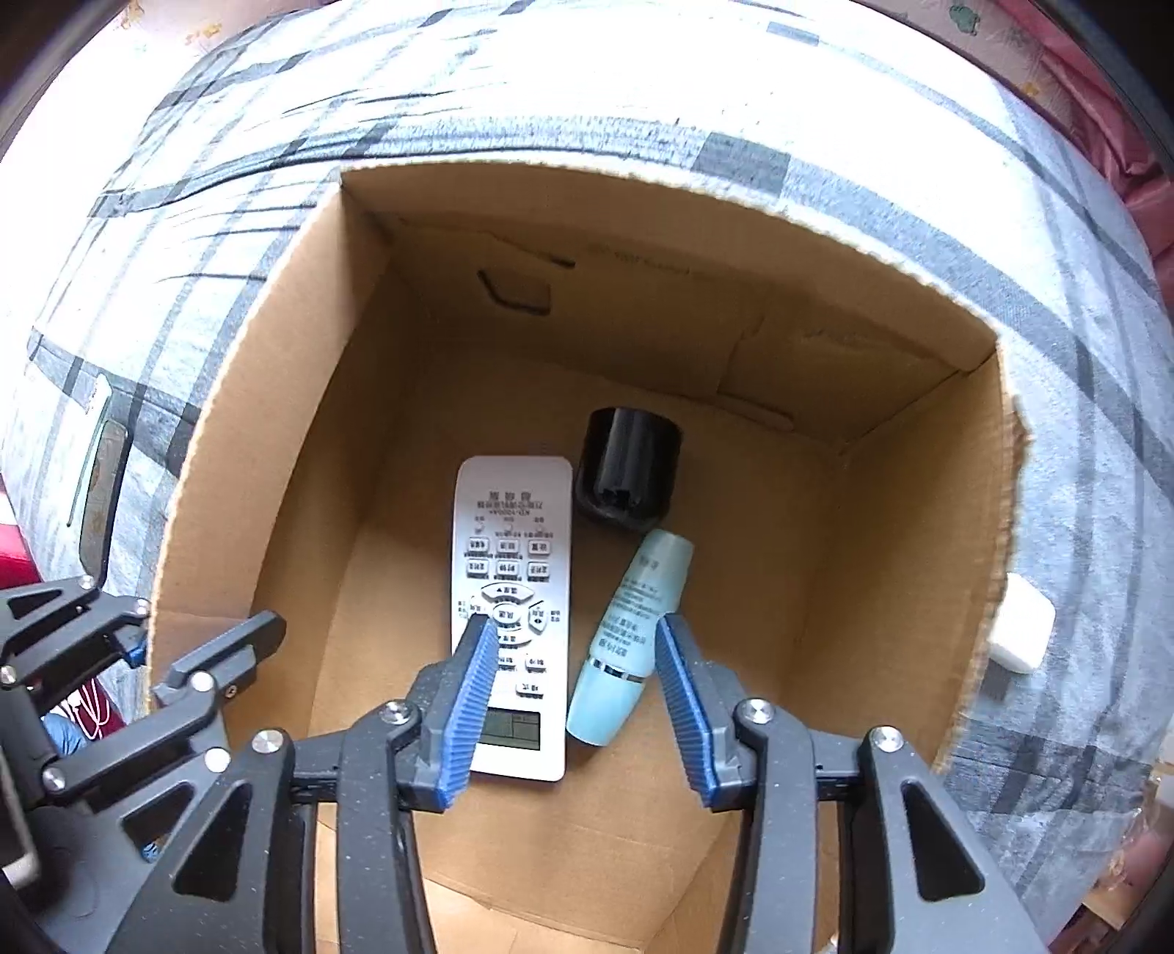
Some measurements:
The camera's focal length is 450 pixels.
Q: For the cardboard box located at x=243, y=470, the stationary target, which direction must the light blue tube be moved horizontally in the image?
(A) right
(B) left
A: (B) left
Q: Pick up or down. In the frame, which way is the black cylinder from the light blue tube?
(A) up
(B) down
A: (A) up
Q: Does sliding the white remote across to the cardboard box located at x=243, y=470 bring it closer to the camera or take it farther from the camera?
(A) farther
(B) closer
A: (B) closer
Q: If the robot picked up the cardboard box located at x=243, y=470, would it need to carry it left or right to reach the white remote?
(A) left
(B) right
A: (B) right
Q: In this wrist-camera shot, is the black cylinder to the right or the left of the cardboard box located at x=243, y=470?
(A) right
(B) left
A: (A) right
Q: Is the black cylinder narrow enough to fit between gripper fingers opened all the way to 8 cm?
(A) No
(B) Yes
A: (B) Yes
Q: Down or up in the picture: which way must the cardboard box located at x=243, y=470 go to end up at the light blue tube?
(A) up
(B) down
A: (B) down
